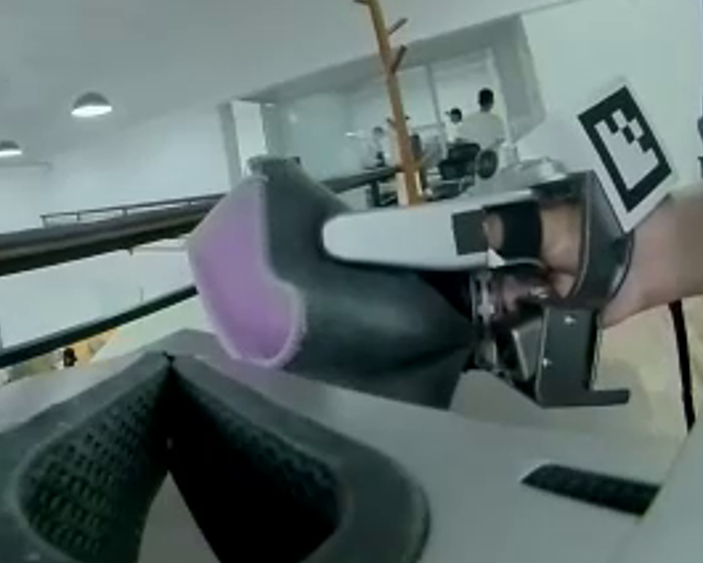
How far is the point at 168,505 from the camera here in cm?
37.7

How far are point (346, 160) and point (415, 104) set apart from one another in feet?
4.206

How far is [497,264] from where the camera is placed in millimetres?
212

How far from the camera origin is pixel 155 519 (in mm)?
355

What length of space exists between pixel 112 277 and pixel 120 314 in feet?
19.086

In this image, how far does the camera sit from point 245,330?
0.217 meters

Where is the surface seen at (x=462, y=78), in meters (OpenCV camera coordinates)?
(1.700, -2.634, 5.416)

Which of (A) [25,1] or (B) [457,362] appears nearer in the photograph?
(B) [457,362]

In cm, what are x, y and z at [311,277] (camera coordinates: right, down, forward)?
(-1.9, -0.2, 20.8)

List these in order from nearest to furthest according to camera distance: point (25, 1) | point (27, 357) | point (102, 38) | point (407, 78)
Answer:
point (27, 357) < point (25, 1) < point (102, 38) < point (407, 78)

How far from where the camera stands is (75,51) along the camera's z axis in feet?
13.084

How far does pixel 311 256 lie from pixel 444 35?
14.696ft

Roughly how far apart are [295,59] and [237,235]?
4.569 meters

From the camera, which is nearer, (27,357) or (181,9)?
(27,357)

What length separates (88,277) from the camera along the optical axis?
19.094 feet

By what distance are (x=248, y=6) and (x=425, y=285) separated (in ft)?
16.079

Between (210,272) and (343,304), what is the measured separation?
7.8 cm

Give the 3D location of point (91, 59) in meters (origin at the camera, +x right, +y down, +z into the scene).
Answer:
(-3.556, -3.133, 4.298)

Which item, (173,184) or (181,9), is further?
(173,184)

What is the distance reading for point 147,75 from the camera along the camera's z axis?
4437 mm

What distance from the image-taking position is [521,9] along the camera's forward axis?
133.76 inches

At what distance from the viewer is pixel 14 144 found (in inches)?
177.01

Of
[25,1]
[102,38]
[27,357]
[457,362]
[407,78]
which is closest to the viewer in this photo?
[457,362]
